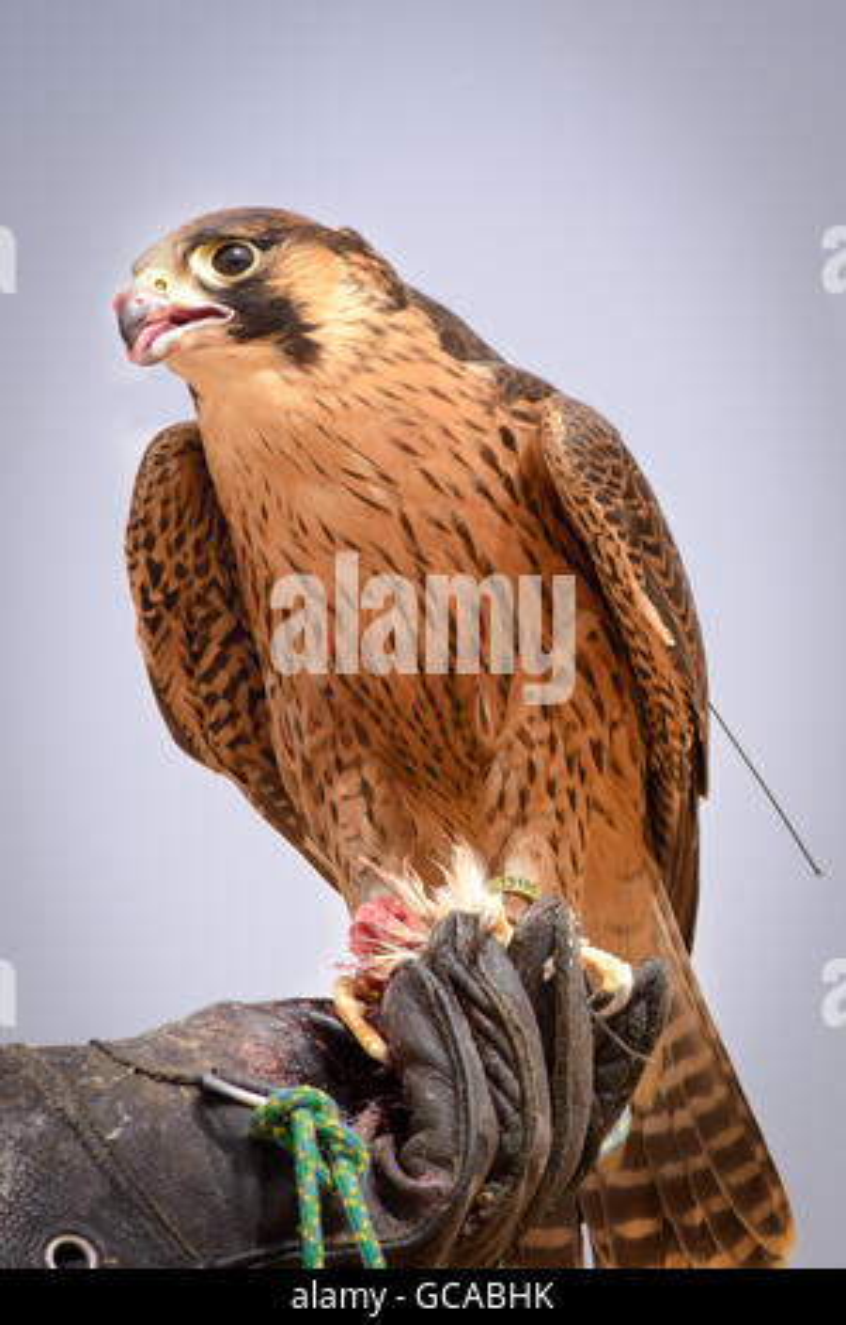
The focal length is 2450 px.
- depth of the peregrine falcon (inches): 32
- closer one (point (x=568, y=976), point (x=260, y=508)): point (x=568, y=976)
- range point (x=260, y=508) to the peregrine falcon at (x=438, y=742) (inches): 4
